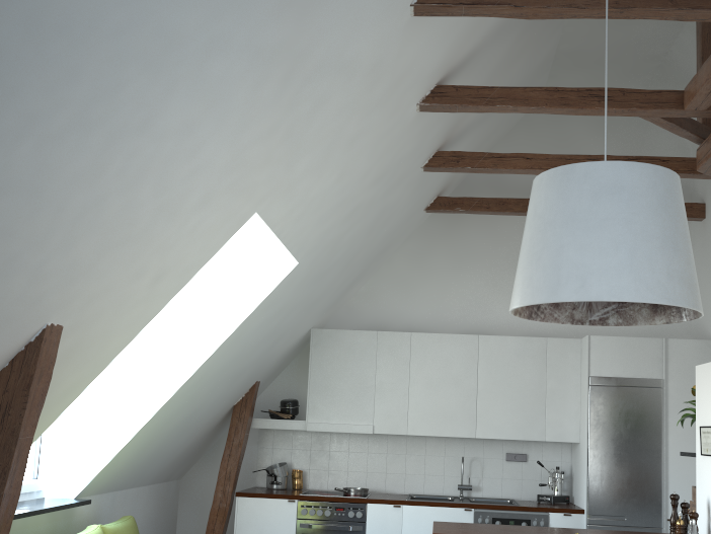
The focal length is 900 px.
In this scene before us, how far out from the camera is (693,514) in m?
5.28

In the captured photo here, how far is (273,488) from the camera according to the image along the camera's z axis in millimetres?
8060

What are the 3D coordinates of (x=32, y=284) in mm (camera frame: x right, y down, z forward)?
(-1193, 65, 3371)

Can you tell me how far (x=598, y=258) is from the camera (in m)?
3.02

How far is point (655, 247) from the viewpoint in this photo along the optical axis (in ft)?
9.92

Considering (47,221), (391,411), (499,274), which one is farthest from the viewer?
(499,274)

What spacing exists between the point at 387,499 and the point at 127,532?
238 cm

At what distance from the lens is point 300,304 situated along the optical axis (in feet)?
23.1

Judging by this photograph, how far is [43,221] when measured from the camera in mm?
3103

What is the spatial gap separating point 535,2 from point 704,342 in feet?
14.0

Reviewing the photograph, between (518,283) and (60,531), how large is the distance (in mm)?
3883

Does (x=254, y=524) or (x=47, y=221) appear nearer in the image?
(x=47, y=221)

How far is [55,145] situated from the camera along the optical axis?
2834 mm

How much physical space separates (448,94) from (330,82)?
1.52m

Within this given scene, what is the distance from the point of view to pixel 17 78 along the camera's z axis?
2.47 m

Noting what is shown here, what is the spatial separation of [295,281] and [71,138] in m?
3.58

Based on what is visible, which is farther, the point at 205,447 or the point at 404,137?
the point at 205,447

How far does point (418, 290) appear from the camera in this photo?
335 inches

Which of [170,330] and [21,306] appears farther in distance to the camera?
[170,330]

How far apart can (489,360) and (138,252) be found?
4569 mm

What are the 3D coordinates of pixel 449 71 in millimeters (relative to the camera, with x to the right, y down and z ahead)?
(585, -1217, 5621)

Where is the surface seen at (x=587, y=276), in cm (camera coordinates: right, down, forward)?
(78, 3, 301)

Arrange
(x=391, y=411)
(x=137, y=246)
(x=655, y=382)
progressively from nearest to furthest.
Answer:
1. (x=137, y=246)
2. (x=655, y=382)
3. (x=391, y=411)
